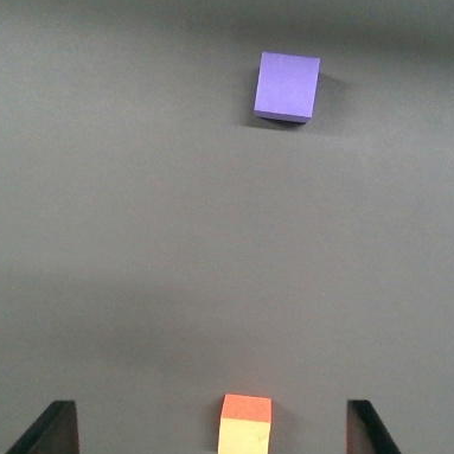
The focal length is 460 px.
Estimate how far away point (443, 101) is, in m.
0.53
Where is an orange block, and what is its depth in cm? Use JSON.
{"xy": [244, 433], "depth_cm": 54.9}
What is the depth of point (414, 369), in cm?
58.1
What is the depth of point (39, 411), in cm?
63.4
